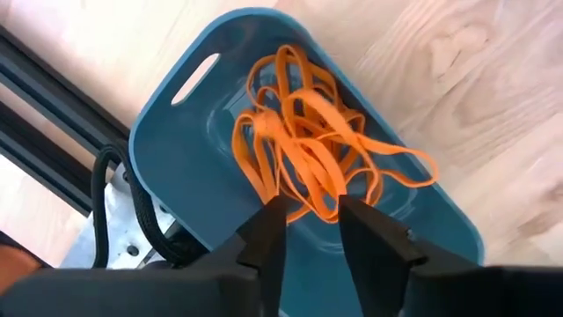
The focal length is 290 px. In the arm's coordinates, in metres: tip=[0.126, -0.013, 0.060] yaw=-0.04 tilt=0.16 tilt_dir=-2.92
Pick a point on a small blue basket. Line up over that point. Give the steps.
Small blue basket: pixel (190, 175)
Going straight down, the gripper lands at: (315, 171)
Offset right in the picture ≈ -0.069 m
Offset up in the picture ≈ -0.008 m
Picture right, in the arm's axes = (cos(yaw), sin(yaw)) = (cos(-0.04), sin(-0.04)) = (0.999, -0.040)
Picture up, in the arm's axes = (-sin(yaw), cos(yaw)) = (0.040, 0.999)
Move = offset right × picture right + offset up × picture up = -0.069 × (0.999, -0.040) + (-0.008) × (0.040, 0.999) = (-0.069, -0.005) m
Goal = tip + move = (0.126, -0.013) + (-0.069, -0.005) = (0.057, -0.018) m
Distance to move = √((-0.069)² + (-0.005)²) = 0.069 m
Lined up before the move (within 0.02 m)? 0.069 ≥ 0.02, so no
